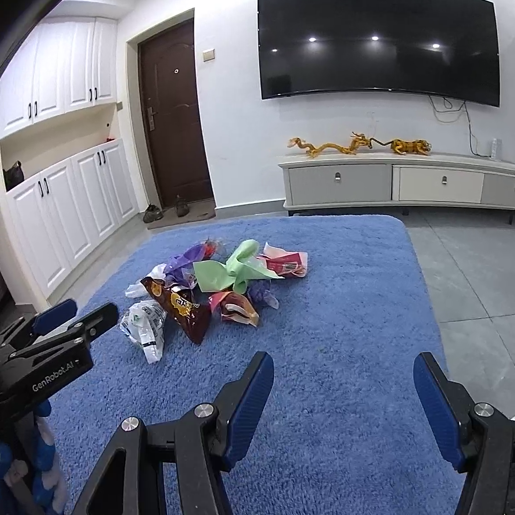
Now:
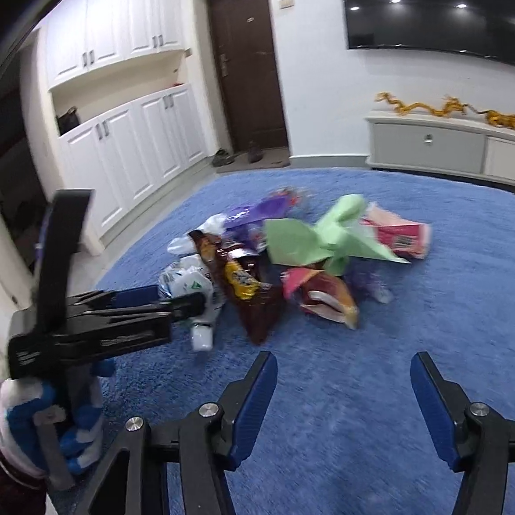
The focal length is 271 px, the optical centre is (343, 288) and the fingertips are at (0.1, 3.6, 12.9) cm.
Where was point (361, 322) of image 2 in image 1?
[261, 322]
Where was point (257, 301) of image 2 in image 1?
[194, 316]
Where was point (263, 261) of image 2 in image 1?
[195, 291]
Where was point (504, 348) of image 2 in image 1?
[362, 323]
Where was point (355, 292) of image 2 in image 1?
[255, 303]
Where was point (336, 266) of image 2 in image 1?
[240, 287]
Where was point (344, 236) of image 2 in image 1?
[240, 267]
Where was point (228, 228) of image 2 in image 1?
[167, 273]
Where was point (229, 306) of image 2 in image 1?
[175, 326]
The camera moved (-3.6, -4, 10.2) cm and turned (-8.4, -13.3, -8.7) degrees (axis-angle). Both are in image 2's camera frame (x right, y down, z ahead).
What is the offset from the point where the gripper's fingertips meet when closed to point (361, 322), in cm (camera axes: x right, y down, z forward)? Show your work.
Same point in image 1: (261, 322)
Lens distortion: small
Corrected for the turn = (261, 322) rotated by (8.4, 13.3, 8.7) degrees = (325, 274)
Disparity in y = 274 - 322 = -48 px
Pixels from centre = 274 - 288 = -14 px
Depth = (focal length × move down - pixels from centre × move ahead) / disparity = (271 × (-4) - (-14) × 10.2) / (-48) = (-1084 - (-142.8)) / (-48) = -941.2 / (-48) = 19.6 cm
Right of the camera = (x - centre x) × depth / focal length = (361 - 343) × 19.6 / 271 = 1.3 cm
Down from the camera = (y - centre y) × depth / focal length = (322 - 288) × 19.6 / 271 = 2.5 cm
From the fingertips = (right, down, depth) - fingertips = (1.3, 2.5, 19.6) - (0.1, 3.6, 12.9) = (1.2, -1.1, 6.7) cm
Would closing now pinch that exact spot? no
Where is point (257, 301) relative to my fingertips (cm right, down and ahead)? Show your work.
Same point in image 1: (194, 316)
Lens distortion: large, but it has little effect on this depth
Corrected for the turn = (194, 316) rotated by (8.4, 13.3, 8.7) degrees = (268, 259)
Disparity in y = 259 - 301 = -42 px
Pixels from centre = 259 - 288 = -29 px
Depth = (focal length × move down - pixels from centre × move ahead) / disparity = (271 × (-4) - (-29) × 10.2) / (-42) = (-1084 - (-295.8)) / (-42) = -788.2 / (-42) = 18.8 cm
Right of the camera ≈ -6.2 cm
Down from the camera ≈ 1.0 cm
From the fingertips = (right, down, depth) - fingertips = (-6.2, 1.0, 18.8) - (0.1, 3.6, 12.9) = (-6.3, -2.6, 5.9) cm
Would closing now pinch that exact spot? no
